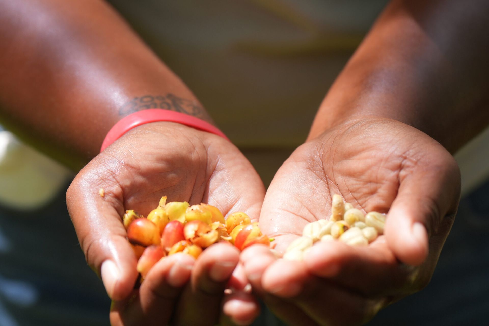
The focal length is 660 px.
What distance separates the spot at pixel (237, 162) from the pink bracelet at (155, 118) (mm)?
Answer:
50 millimetres
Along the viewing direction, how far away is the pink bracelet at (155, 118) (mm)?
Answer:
It's 349 millimetres away.
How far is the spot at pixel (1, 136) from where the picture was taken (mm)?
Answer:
Roughly 397 millimetres from the viewpoint.
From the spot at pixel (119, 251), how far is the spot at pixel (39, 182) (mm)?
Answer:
About 153 millimetres, straight-line.
